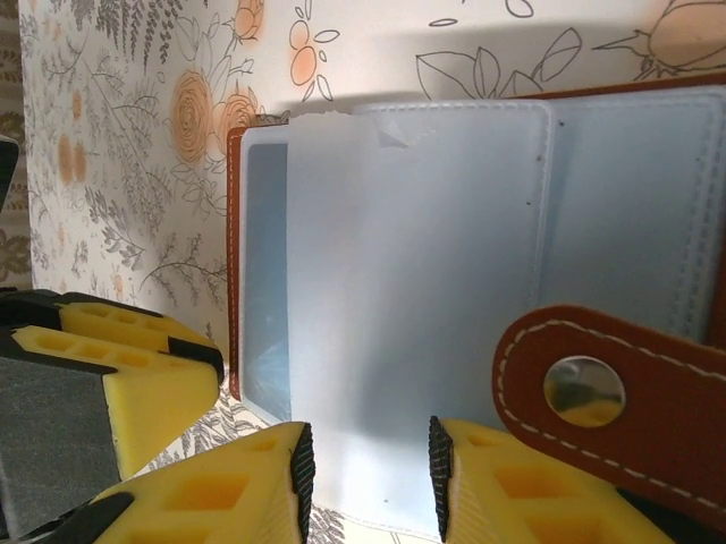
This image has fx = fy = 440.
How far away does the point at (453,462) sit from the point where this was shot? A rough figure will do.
76 millimetres from the camera.
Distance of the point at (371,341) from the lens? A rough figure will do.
Approximately 103 millimetres.
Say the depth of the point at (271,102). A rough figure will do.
Its depth is about 153 millimetres.
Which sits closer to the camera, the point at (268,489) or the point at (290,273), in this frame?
The point at (268,489), by the look of it.
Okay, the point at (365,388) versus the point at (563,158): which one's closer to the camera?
The point at (563,158) is nearer the lens.
